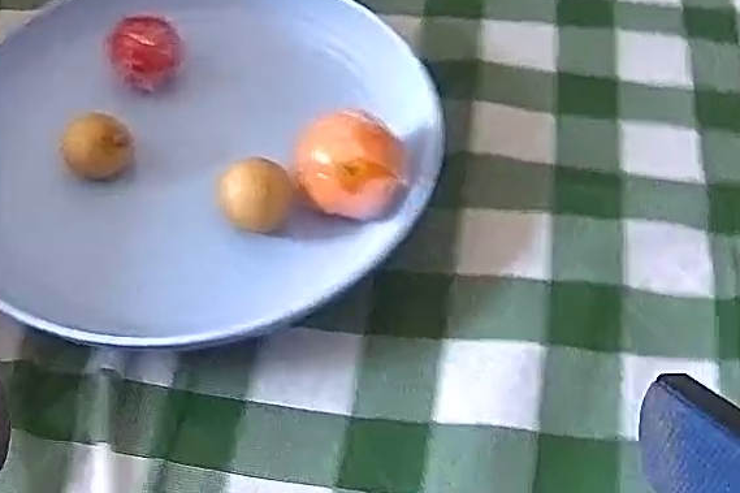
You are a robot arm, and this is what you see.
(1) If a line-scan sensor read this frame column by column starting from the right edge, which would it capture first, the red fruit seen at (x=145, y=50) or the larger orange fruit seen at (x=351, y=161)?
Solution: the larger orange fruit
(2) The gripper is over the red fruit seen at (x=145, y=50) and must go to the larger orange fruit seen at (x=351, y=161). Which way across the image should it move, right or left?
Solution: right
